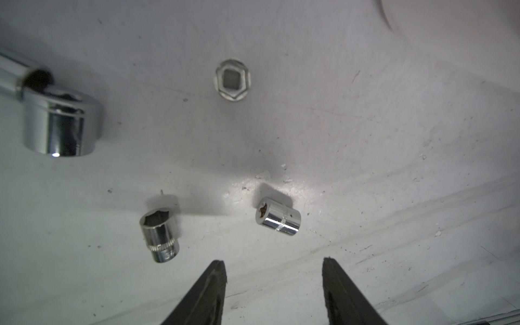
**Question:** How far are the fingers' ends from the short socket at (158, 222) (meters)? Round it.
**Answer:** Roughly 0.06 meters.

